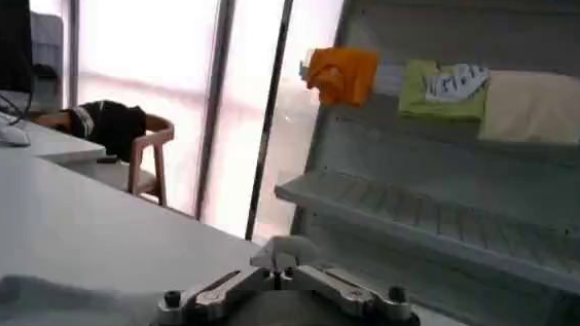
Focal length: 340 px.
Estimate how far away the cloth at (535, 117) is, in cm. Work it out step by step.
True span ≈ 15.3 cm
Edge pixels: (534, 142), (537, 73)
Apparent span = √((537 - 534)² + (142 - 73)²) = 69 px
Distance = focal length · true span / apparent span = 340 · 15.3 / 69 = 75.4 cm
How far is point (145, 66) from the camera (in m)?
2.054
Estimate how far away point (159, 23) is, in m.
1.945
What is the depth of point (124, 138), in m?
1.828
